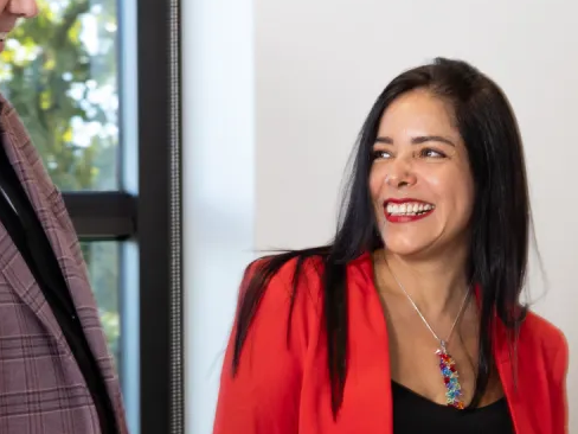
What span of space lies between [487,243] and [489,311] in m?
0.09

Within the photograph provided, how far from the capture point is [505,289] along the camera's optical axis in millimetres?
2353

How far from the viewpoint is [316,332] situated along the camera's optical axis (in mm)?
2220

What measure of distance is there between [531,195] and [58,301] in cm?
110

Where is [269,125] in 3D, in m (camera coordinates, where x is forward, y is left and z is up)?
(2.69, 0.03, 0.13)

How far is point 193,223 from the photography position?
9.75 feet

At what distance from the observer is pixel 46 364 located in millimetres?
1798

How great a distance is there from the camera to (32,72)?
308cm

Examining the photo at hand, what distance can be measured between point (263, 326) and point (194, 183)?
768mm

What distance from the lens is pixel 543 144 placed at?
283 cm

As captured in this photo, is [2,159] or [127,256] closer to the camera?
[2,159]

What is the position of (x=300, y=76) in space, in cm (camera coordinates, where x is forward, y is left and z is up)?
(271, -2, 21)

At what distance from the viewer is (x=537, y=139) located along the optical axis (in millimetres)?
2823

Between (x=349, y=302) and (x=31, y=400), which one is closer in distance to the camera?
(x=31, y=400)

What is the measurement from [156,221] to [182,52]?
279mm

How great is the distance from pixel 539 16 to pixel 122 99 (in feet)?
2.41

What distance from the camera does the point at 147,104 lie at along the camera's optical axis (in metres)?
3.03

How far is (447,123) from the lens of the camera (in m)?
2.33

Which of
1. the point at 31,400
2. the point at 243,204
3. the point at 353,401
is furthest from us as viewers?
the point at 243,204

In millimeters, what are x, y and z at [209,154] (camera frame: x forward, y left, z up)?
(2890, 124, 97)

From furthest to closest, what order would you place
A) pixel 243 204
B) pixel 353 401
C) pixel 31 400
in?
1. pixel 243 204
2. pixel 353 401
3. pixel 31 400

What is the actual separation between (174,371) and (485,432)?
2.97 ft
